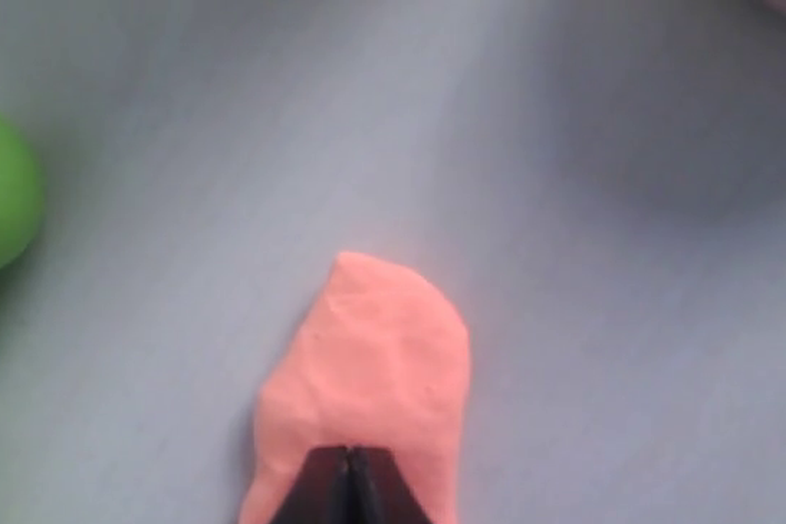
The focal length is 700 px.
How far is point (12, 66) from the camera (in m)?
0.128
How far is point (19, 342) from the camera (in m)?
0.133
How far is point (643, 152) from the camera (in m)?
0.116
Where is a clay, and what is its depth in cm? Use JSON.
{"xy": [372, 372], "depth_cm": 11.6}
